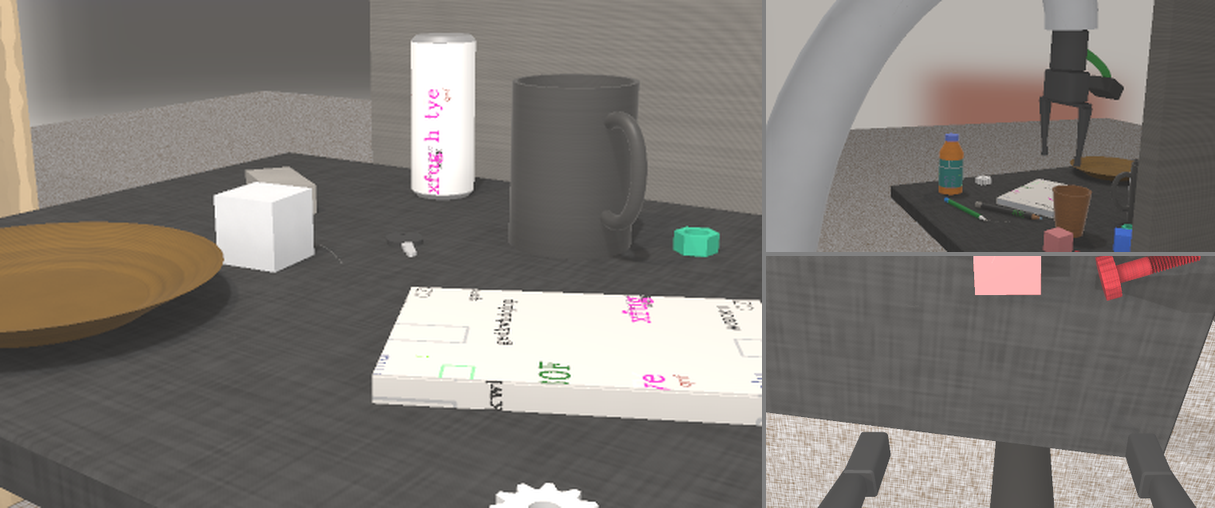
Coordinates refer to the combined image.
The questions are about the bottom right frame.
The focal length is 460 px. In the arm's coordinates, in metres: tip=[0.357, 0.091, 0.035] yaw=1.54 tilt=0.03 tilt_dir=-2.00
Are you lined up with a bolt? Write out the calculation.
Bolt: pixel (1141, 267)
Where the gripper would land: (1016, 288)
Error right in the image ≈ 0.065 m
Error up in the image ≈ 0.007 m
Image right, in the arm's axes = (cos(yaw), sin(yaw)) = (cos(1.54), sin(1.54)) = (0.031, 1.000)
Image up, in the arm's axes = (-sin(yaw), cos(yaw)) = (-1.000, 0.031)
Move = error right · image right + error up · image up = 0.065 · (0.031, 1.000) + 0.007 · (-1.000, 0.031) = (-0.005, 0.065) m
New position = tip + move = (0.357, 0.091) + (-0.005, 0.065) = (0.352, 0.156) m
Length of the move = √((-0.005)² + 0.065²) = 0.065 m
Lined up (within 0.02 m)? 0.065 ≥ 0.02, so no
